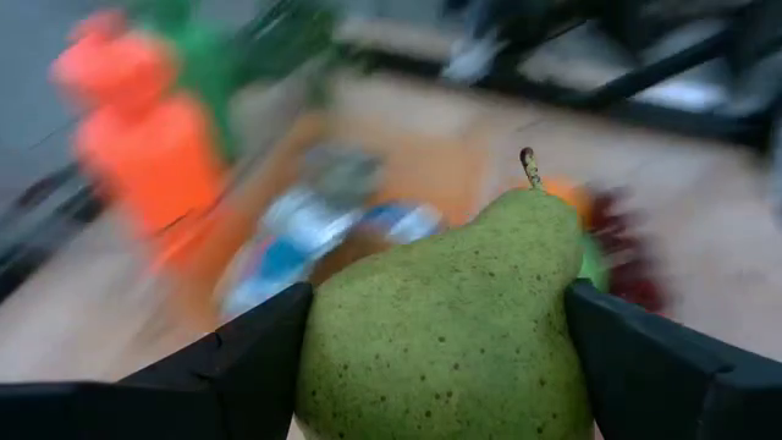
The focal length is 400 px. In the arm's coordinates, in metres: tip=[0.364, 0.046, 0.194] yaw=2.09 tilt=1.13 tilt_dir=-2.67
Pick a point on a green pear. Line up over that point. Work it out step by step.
Green pear: pixel (441, 359)
Where the gripper would land: (430, 293)
Error right in the picture: about -0.002 m
Error up in the picture: about -0.029 m
Picture right, in the arm's axes = (cos(yaw), sin(yaw)) = (cos(2.09), sin(2.09)) = (-0.496, 0.868)
Picture up, in the arm's axes = (-sin(yaw), cos(yaw)) = (-0.868, -0.496)
Move = error right * picture right + error up * picture up = -0.002 * (-0.496, 0.868) + (-0.029) * (-0.868, -0.496) = (0.026, 0.013) m
Target = tip + move = (0.364, 0.046) + (0.026, 0.013) = (0.390, 0.059) m
Distance to move = sqrt(0.026^2 + 0.013^2) = 0.029 m
Lined up before moving (within 0.02 m)? 0.029 >= 0.02, so no
